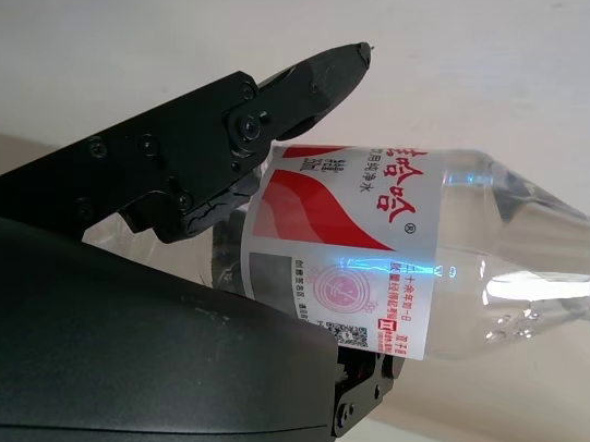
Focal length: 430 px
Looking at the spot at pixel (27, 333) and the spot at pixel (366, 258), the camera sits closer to the spot at pixel (27, 333).
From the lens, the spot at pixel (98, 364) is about 5 cm away.
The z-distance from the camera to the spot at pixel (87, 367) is 5 cm.
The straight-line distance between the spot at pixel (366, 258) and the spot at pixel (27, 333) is 6 cm.
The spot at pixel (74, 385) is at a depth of 5 cm.
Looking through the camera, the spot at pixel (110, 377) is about 5 cm away.
